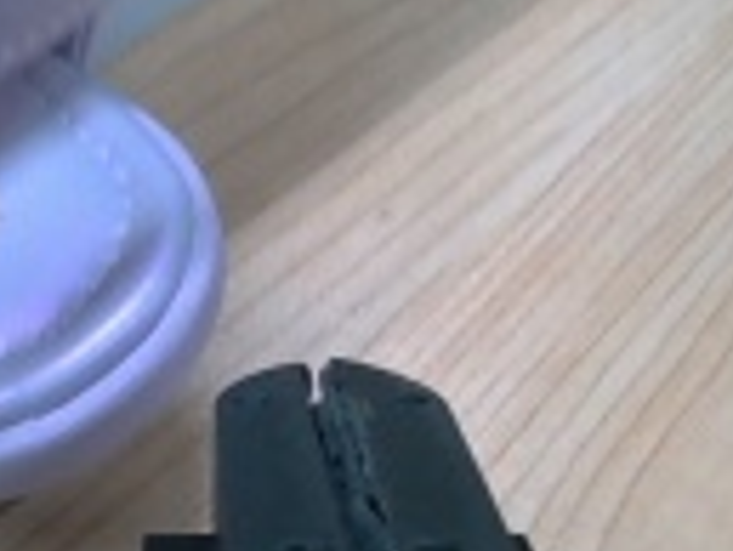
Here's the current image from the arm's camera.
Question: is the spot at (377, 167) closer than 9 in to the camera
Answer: Yes

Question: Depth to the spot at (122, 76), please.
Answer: 18.4 cm

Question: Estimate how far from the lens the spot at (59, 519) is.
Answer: 14.0 cm

